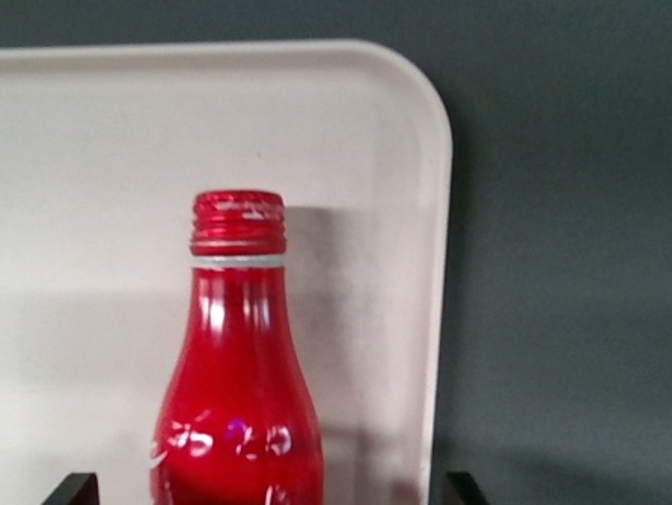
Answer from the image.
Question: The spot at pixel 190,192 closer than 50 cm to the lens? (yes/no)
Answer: Yes.

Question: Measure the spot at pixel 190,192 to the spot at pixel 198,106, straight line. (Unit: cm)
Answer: About 3.0 cm apart.

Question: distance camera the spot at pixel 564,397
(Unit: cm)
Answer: I'd say 18.9 cm.

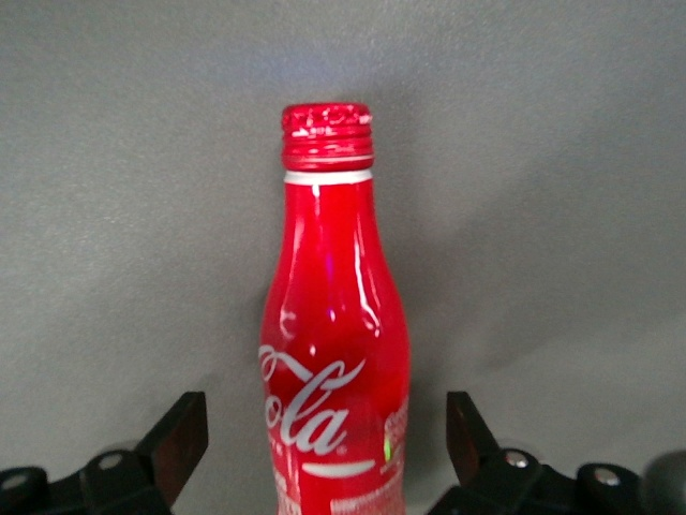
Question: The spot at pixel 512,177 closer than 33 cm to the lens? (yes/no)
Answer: Yes.

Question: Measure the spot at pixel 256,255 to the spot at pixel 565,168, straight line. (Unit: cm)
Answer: About 11.6 cm apart.

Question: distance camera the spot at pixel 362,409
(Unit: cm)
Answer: I'd say 12.5 cm.

